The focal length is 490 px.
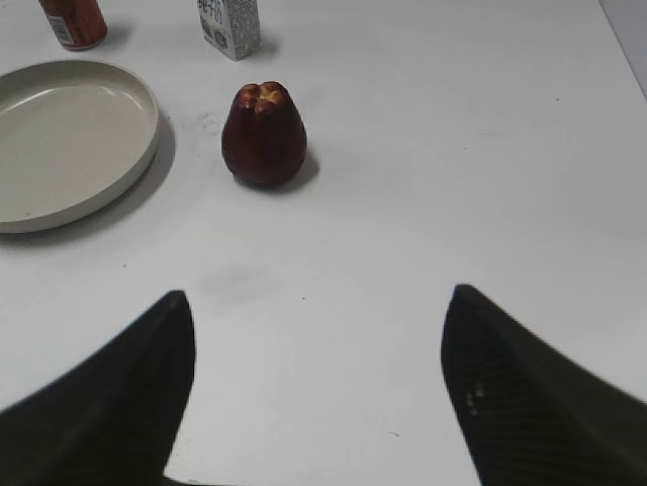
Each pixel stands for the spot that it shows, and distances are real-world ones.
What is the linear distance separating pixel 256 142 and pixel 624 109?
340 millimetres

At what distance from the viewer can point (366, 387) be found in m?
0.32

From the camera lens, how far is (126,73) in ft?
1.58

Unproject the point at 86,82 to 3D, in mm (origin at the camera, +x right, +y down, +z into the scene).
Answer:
(-241, -143, 504)

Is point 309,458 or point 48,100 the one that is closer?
point 309,458

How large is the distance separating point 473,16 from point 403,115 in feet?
0.60

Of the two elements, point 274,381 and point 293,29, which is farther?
point 293,29

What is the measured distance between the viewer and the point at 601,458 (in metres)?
0.06

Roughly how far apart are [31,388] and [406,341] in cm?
25.0

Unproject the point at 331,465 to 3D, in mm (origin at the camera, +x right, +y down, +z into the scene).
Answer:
(3, 140, 290)

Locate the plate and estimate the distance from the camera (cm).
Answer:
(71, 138), 46.4 cm

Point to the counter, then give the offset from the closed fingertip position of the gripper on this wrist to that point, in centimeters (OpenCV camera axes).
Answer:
[455,181], offset (11.0, -6.1, 29.5)

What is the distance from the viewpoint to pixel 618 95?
0.47 metres

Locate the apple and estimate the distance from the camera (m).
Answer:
(264,134), 0.381 m

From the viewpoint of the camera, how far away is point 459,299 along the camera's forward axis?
0.11 metres

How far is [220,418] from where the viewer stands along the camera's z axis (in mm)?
310

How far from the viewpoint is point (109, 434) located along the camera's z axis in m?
0.07

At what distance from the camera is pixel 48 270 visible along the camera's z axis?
1.270 feet

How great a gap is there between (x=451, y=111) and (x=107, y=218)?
1.052 ft

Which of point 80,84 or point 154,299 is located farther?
point 80,84
